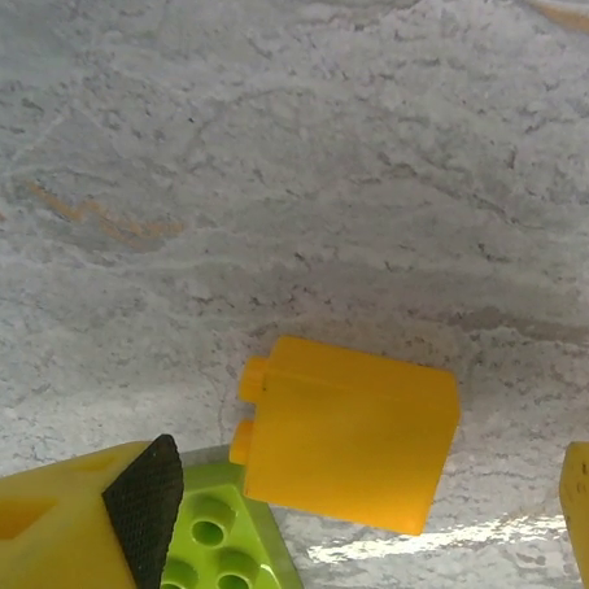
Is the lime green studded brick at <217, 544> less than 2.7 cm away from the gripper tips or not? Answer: no
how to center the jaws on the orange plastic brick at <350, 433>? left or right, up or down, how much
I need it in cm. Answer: 0.3 cm left; 0.2 cm up
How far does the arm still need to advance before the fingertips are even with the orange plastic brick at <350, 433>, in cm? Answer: 0.7 cm
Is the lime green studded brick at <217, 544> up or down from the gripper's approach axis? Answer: down
